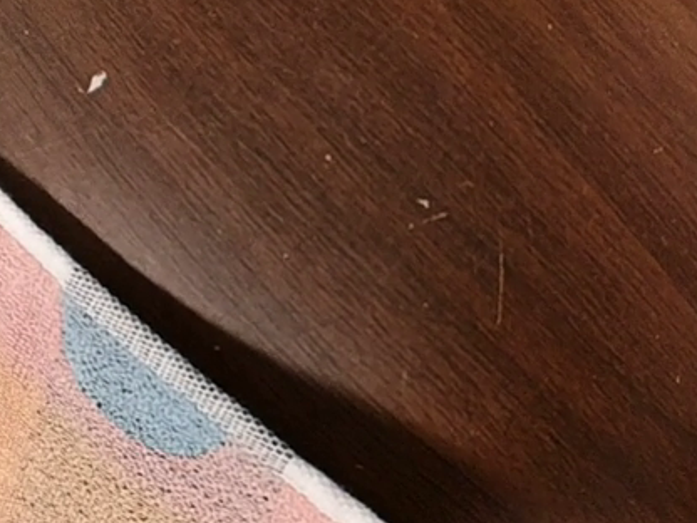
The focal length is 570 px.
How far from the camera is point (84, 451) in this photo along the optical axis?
4.44 inches

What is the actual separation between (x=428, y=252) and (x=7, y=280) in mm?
92

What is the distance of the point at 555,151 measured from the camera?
9.1 centimetres

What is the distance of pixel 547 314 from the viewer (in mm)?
95

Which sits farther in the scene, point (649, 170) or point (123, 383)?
point (123, 383)

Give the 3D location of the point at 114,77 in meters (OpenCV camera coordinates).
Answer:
(-0.049, -0.038, 0.108)

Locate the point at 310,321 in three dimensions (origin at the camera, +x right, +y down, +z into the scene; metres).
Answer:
(-0.007, 0.011, 0.104)

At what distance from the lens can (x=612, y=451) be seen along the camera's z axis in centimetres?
9.5

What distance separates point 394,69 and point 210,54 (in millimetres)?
36

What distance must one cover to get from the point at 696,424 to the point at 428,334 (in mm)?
55

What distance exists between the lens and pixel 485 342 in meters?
0.098

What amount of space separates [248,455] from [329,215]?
4.8 cm

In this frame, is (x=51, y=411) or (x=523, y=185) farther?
(x=51, y=411)

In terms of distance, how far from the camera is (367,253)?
3.96 inches

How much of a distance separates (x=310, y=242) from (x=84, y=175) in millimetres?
53

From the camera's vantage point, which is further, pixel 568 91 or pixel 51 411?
pixel 51 411

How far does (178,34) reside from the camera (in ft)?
0.340

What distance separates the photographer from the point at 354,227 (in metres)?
0.100

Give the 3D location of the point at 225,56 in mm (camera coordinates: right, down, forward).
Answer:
(-24, -39, 102)

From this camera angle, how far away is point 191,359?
0.111 meters

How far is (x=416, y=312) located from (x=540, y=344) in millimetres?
23
